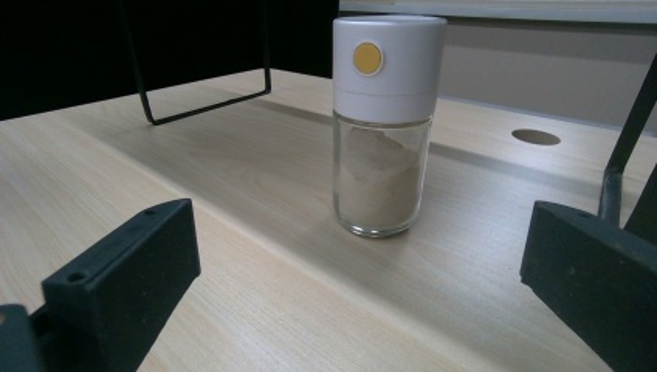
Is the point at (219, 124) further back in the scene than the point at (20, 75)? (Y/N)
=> N.
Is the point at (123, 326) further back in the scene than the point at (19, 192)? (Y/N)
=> N.
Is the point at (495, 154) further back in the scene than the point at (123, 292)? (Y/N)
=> Y.
